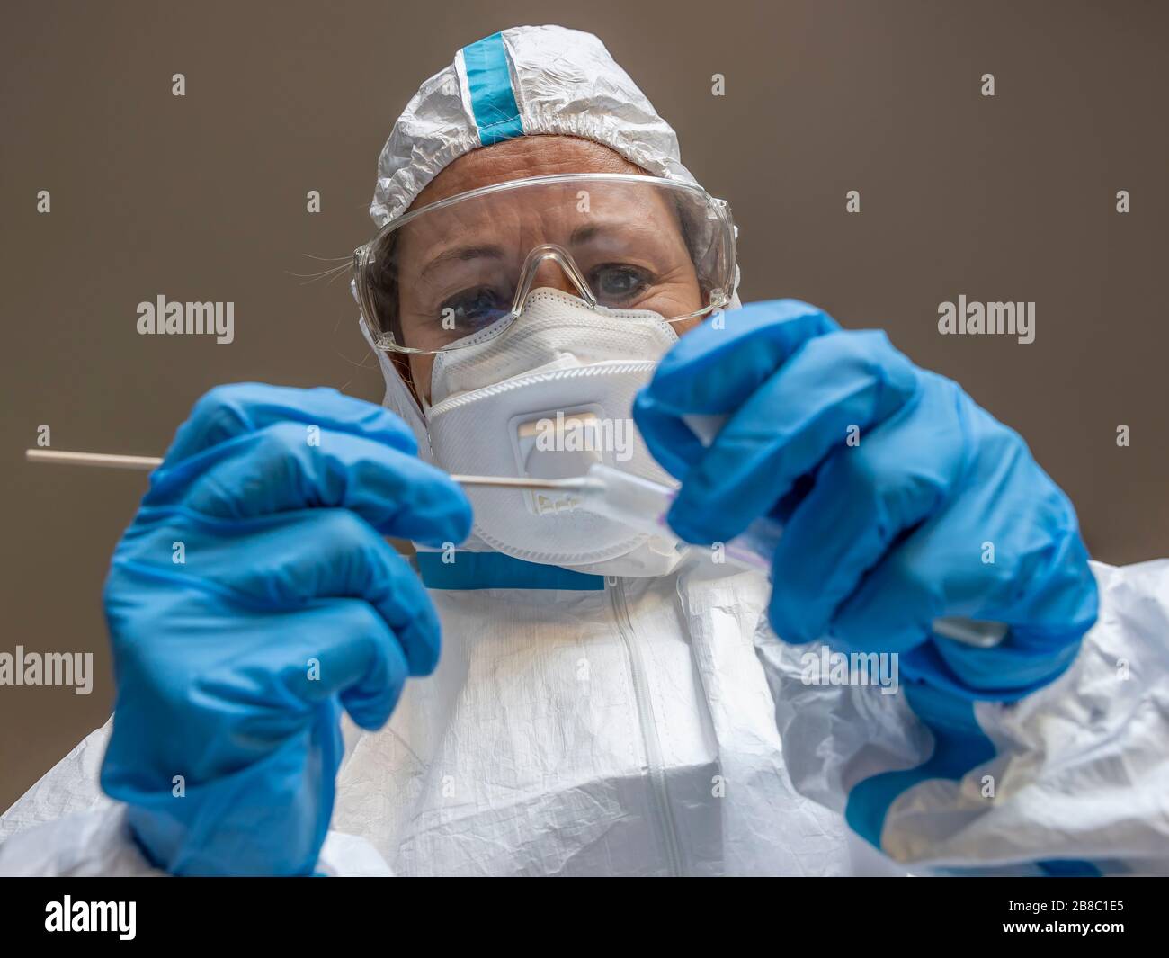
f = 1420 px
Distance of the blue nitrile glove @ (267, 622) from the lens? approximately 0.434 meters
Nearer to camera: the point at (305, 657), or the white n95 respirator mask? the point at (305, 657)
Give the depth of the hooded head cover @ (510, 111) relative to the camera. approximately 0.640 meters
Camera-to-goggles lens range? approximately 0.602 meters
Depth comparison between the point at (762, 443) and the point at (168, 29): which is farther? the point at (168, 29)
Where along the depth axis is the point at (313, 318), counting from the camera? approximately 0.771 meters
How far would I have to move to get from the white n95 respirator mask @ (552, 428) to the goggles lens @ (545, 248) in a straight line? approximately 0.085 meters
